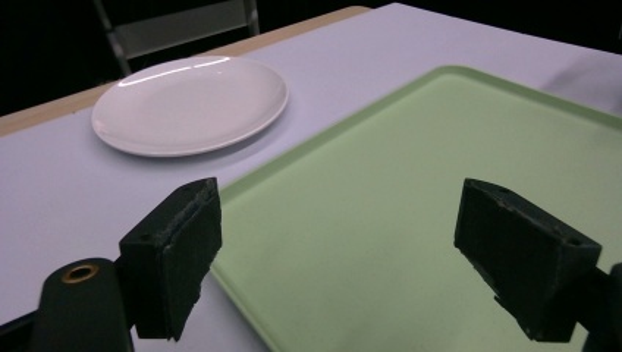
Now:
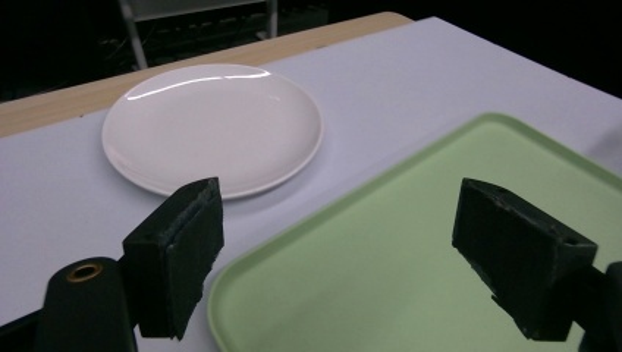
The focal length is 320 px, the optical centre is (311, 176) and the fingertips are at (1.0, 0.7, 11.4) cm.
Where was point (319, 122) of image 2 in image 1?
[283, 89]
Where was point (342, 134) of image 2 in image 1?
[308, 97]
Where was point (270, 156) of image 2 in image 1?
[245, 118]
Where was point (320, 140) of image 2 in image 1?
[286, 101]
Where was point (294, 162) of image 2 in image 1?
[264, 116]
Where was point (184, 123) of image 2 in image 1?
[166, 104]
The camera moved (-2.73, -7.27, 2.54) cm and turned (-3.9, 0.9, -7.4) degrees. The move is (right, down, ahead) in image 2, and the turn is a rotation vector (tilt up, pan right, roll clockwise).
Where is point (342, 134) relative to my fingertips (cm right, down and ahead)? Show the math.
In image 1: (308, 97)
Lens distortion: small
Without the rotation = (308, 97) rotated by (3.9, -0.9, 7.4) degrees = (315, 73)
Disparity in y = 73 - 134 = -61 px
Pixels from centre = 73 - 176 = -103 px
Depth = (focal length * move down - pixels from centre * move ahead) / disparity = (320 * (-7.27) - (-103) * 2.54) / (-61) = (-2326.4 - (-261.62)) / (-61) = -2064.78 / (-61) = 33.8 cm
Right of the camera = (x - centre x) * depth / focal length = (342 - 311) * 33.8 / 320 = 3.3 cm
Down from the camera = (y - centre y) * depth / focal length = (134 - 176) * 33.8 / 320 = -4.4 cm
Offset = (right, down, depth) - fingertips = (3.3, -4.4, 33.8) - (1.0, 0.7, 11.4) = (2.3, -5.1, 22.4) cm
Between the fingers? no
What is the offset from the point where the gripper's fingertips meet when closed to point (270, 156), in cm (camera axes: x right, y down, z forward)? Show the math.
In image 1: (245, 118)
Lens distortion: small
Without the rotation = (245, 118) rotated by (3.9, -0.9, 7.4) degrees = (248, 86)
Disparity in y = 86 - 156 = -70 px
Pixels from centre = 86 - 176 = -90 px
Depth = (focal length * move down - pixels from centre * move ahead) / disparity = (320 * (-7.27) - (-90) * 2.54) / (-70) = (-2326.4 - (-228.6)) / (-70) = -2097.8 / (-70) = 30.0 cm
Right of the camera = (x - centre x) * depth / focal length = (270 - 311) * 30.0 / 320 = -3.8 cm
Down from the camera = (y - centre y) * depth / focal length = (156 - 176) * 30.0 / 320 = -1.9 cm
Offset = (right, down, depth) - fingertips = (-3.8, -1.9, 30.0) - (1.0, 0.7, 11.4) = (-4.8, -2.6, 18.6) cm
Between the fingers? no
